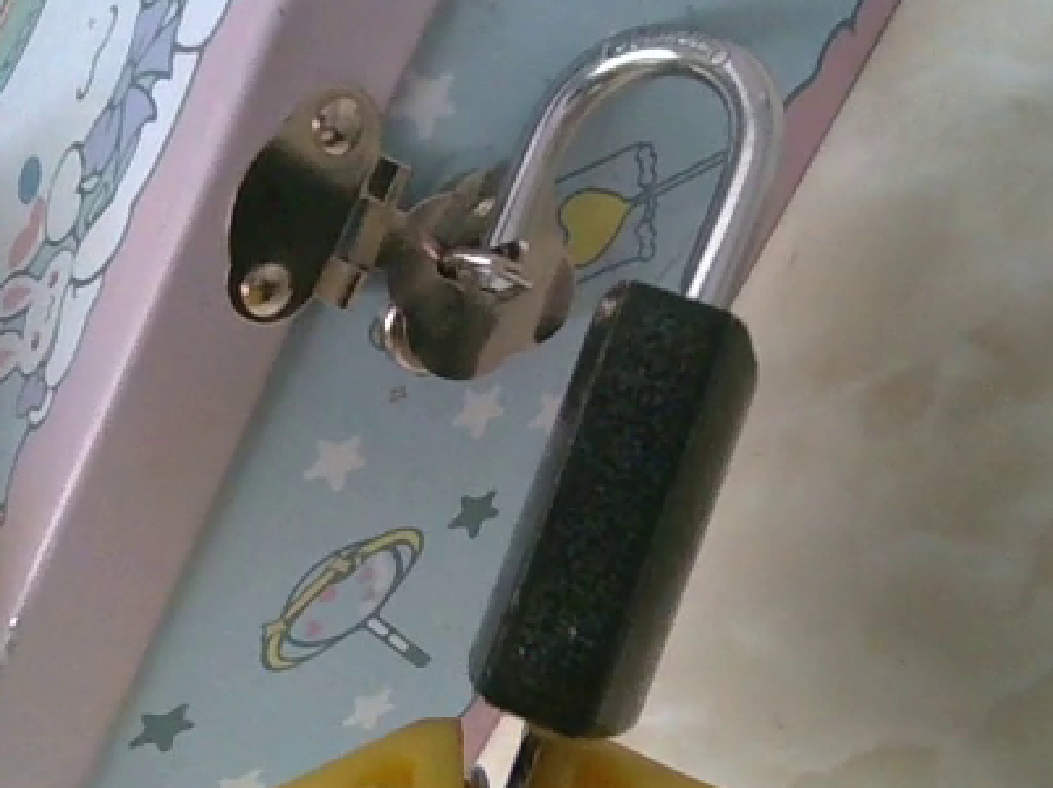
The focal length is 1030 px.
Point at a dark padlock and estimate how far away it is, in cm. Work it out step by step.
Location: (569, 642)
Opposite edges: (575, 368), (740, 422)
Size in the image = √((740 − 575)² + (422 − 368)²) = 174 px
Real size ≈ 1.2 cm
Depth = focal length × real size ÷ size in the image = 1030 × 1.2 ÷ 174 = 7.1 cm
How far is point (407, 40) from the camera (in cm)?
9.2
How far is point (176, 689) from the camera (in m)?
0.115
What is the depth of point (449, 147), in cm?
9.9
